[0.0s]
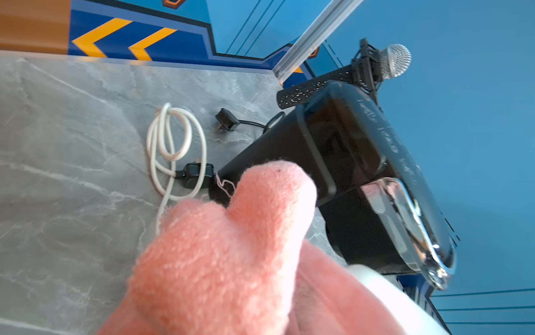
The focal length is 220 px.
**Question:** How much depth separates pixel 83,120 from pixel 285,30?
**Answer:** 0.338 metres.

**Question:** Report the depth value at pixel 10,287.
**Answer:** 0.168 metres.

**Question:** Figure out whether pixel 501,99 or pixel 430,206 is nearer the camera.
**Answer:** Pixel 430,206.

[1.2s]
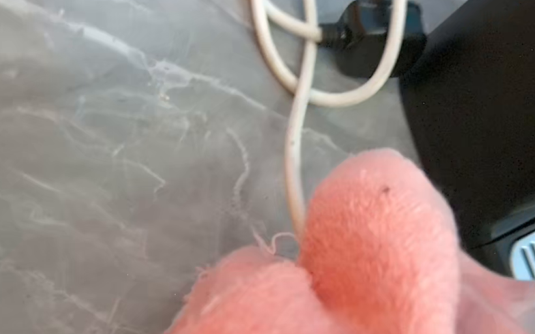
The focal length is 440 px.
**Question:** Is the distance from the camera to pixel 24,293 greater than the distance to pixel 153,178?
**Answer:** Nope.

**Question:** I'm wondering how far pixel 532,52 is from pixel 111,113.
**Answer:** 0.185 metres.

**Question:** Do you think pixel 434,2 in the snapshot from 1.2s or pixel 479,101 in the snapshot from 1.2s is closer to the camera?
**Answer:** Pixel 479,101 in the snapshot from 1.2s.

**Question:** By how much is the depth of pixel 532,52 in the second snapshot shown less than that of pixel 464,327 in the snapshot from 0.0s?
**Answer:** 0.487 metres.

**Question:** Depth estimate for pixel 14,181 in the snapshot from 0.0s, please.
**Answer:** 0.195 metres.

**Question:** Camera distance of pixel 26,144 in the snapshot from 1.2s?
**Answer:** 0.182 metres.

